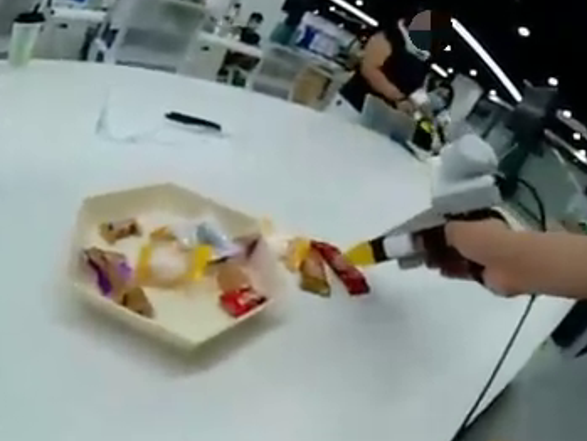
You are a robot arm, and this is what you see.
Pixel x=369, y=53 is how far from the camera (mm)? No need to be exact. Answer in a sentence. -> I'd estimate 1602 millimeters.
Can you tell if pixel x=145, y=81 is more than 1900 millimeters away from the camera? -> nope
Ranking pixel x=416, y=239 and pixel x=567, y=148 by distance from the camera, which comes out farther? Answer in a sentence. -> That's pixel x=567, y=148.
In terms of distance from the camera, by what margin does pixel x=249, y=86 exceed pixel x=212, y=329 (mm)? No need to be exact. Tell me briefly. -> Just about 2645 millimeters.
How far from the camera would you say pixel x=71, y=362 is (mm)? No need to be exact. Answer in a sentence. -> It's about 203 millimeters away.
